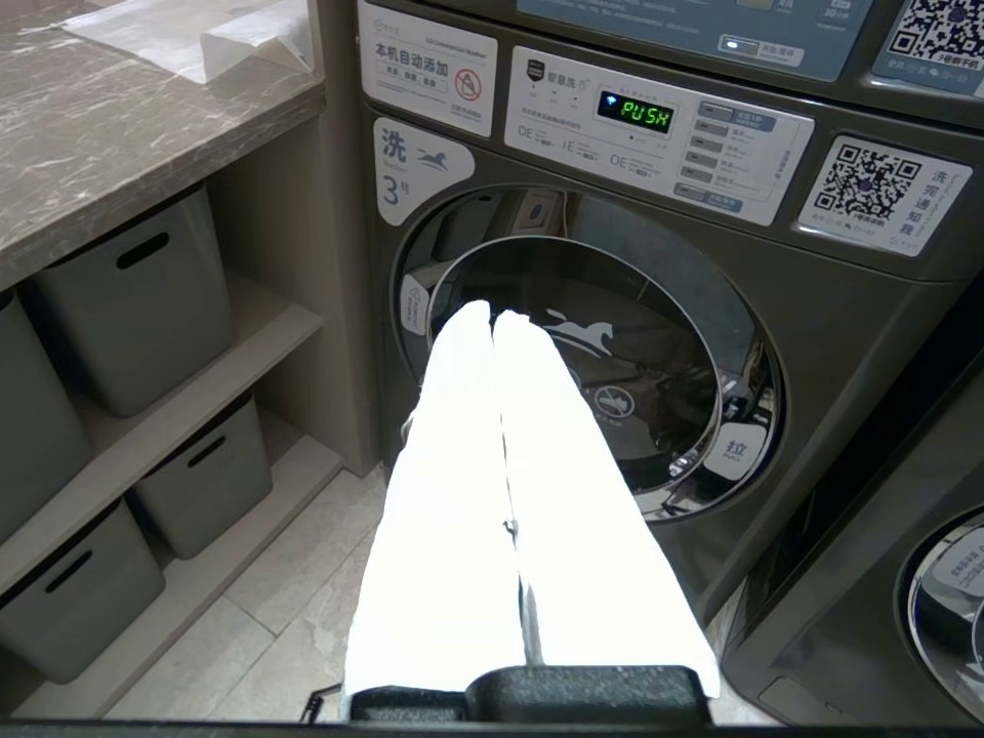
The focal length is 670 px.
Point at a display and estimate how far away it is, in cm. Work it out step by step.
Position in the image: (622, 109)
Edge pixels: (600, 102), (670, 121)
Apparent span = √((670 - 600)² + (121 - 102)²) = 73 px
True span ≈ 6.7 cm
Depth = focal length × true span / apparent span = 670 × 6.7 / 73 = 61.5 cm
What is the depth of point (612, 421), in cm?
90.6
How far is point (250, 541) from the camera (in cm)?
130.0
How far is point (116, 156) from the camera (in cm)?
69.9
